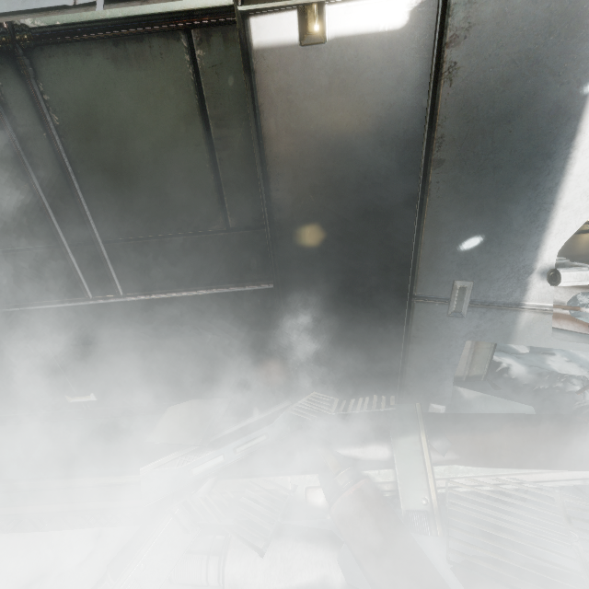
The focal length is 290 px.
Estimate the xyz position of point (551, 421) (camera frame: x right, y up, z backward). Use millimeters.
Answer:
(1807, -889, -2068)

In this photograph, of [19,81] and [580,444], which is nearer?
[19,81]

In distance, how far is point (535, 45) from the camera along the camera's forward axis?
4.05 feet

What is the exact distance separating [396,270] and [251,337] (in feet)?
3.97

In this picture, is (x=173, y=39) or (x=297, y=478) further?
(x=297, y=478)

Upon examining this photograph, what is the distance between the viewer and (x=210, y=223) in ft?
6.05

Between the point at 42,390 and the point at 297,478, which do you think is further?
the point at 42,390

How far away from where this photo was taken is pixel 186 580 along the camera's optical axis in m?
1.75

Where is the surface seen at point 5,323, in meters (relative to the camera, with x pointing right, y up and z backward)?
(-2.14, -0.22, -2.19)

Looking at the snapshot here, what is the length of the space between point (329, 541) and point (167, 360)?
168 centimetres

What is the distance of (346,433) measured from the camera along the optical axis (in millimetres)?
2178

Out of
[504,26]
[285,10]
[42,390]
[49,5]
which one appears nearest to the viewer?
[504,26]

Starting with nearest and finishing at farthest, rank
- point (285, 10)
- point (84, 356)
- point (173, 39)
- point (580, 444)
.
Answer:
point (173, 39), point (285, 10), point (580, 444), point (84, 356)

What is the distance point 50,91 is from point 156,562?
8.84 feet

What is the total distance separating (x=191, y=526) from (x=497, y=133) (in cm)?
278

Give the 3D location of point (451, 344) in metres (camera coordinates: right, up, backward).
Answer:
(1.08, -0.35, -2.03)

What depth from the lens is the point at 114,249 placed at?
1.92 m

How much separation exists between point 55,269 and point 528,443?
3.40m

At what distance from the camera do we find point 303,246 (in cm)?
217

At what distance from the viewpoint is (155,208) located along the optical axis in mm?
1797

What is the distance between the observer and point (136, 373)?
2438 millimetres

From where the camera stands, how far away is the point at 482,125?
142 centimetres

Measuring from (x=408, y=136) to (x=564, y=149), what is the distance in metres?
0.76
